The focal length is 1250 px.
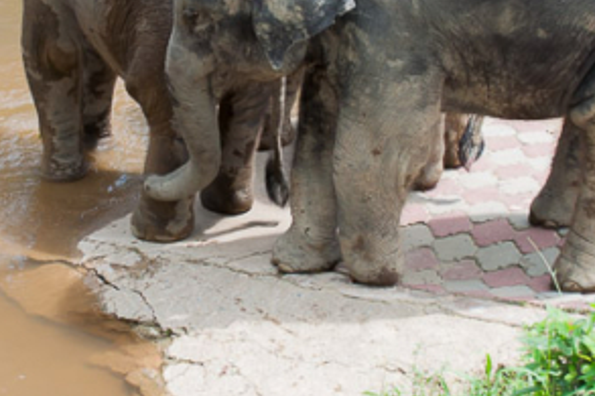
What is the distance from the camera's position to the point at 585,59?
4.27 m

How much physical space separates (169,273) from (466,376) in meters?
1.40

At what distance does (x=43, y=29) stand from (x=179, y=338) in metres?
1.78

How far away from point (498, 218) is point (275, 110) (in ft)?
3.35

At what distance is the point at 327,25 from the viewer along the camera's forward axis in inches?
161

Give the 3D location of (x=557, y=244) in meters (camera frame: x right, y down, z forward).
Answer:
(1.01, 0.18, 5.06)

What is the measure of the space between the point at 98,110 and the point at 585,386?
11.0 feet

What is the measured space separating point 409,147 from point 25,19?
2.15 metres

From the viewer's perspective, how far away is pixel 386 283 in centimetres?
467

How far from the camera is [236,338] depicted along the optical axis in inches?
174

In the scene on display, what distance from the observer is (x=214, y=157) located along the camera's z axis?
466 cm

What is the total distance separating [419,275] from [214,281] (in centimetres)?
78

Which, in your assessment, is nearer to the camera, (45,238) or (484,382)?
(484,382)

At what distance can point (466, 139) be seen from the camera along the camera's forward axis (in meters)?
5.68

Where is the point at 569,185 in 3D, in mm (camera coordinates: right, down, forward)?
(1066, -54, 5059)

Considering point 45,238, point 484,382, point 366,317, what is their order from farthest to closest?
point 45,238, point 366,317, point 484,382

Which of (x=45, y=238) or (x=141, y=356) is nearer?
(x=141, y=356)

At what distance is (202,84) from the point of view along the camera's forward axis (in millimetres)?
4457

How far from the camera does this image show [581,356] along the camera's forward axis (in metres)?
3.42

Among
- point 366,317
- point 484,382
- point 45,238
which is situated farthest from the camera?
point 45,238

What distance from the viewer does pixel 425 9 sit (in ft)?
13.6

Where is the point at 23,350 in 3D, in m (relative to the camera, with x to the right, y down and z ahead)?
(-1.00, 0.56, 4.56)

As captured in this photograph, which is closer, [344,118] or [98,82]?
[344,118]
